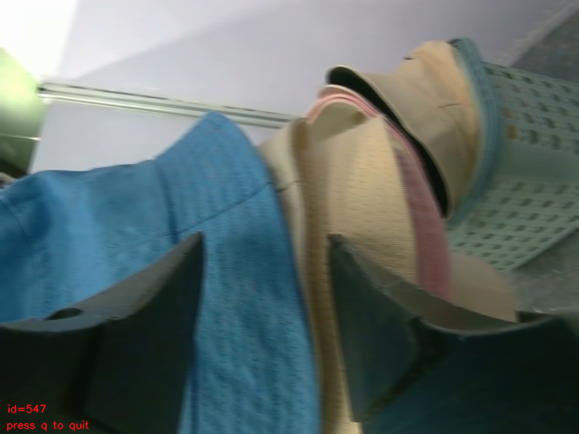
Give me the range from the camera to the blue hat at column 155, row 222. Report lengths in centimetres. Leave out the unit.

17.1

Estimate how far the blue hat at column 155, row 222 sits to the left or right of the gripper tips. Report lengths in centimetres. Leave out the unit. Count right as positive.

-5.0

